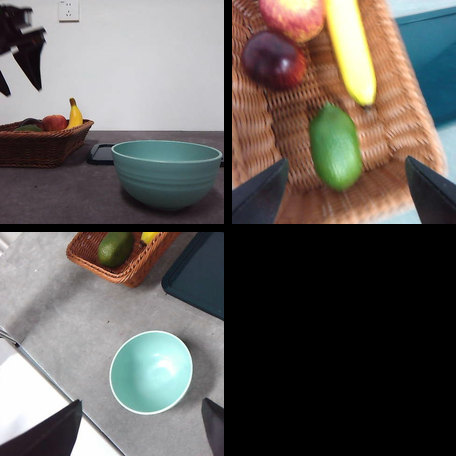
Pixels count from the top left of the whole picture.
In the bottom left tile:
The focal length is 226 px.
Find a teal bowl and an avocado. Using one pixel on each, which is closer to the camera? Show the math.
Teal bowl: at (151, 371), depth ≈ 36.8 cm
Avocado: at (115, 247), depth ≈ 43.5 cm
Comparison: 36.8 < 43.5
Closer: teal bowl
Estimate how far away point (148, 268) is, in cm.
44.0
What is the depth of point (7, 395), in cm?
45.8
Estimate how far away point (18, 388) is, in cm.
45.5
